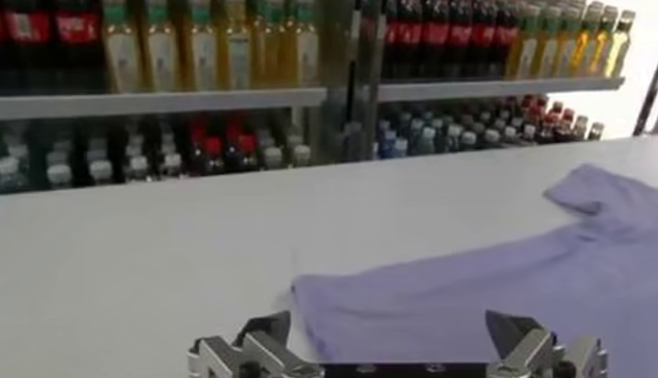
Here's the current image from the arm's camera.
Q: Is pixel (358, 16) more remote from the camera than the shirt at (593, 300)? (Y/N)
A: Y
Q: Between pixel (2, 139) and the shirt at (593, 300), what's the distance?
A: ~44.3 inches
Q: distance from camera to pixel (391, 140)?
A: ~49.1 inches
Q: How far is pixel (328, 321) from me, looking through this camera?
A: ~13.4 inches
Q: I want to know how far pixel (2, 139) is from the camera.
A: ~40.6 inches
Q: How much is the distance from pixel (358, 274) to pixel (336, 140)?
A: ~28.6 inches
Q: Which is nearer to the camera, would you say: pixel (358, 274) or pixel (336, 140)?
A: pixel (358, 274)
